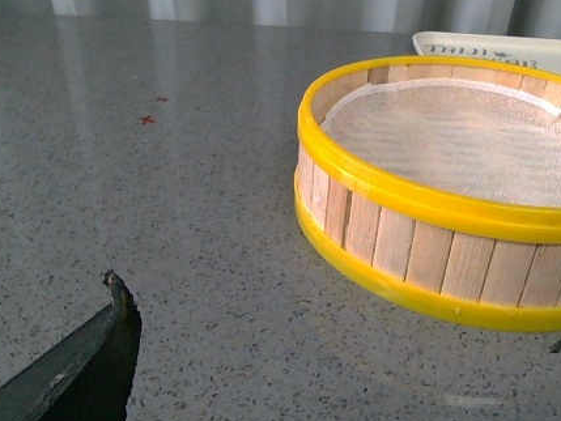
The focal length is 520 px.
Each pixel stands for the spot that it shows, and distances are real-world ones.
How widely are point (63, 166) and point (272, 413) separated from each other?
0.817 feet

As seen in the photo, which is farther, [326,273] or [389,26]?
[389,26]

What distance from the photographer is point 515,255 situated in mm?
222

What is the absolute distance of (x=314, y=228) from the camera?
29.0 centimetres

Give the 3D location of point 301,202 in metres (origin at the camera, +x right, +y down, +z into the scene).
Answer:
(0.013, -0.005, 0.307)

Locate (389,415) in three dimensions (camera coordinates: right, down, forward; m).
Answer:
(0.043, 0.080, 0.204)

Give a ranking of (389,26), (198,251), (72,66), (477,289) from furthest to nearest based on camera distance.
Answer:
(389,26) > (72,66) > (198,251) > (477,289)

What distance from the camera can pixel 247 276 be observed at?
275 mm

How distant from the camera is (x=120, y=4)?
74.3 cm

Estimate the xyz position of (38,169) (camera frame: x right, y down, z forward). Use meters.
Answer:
(-0.168, -0.029, 0.369)

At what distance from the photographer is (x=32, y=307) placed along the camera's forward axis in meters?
0.253

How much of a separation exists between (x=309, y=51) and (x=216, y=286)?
1.485ft

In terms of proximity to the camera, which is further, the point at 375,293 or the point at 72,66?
the point at 72,66

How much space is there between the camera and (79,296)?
0.260 m

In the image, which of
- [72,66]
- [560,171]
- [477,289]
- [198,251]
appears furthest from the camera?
[72,66]

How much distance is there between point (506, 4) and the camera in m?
0.684

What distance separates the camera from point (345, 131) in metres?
0.347

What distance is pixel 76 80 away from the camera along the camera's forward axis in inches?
20.53

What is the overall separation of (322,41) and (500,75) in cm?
34.9

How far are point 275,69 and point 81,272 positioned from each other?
0.362 metres

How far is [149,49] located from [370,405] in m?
0.539

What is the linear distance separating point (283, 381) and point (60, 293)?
122 mm

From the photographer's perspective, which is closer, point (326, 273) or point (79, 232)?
point (326, 273)
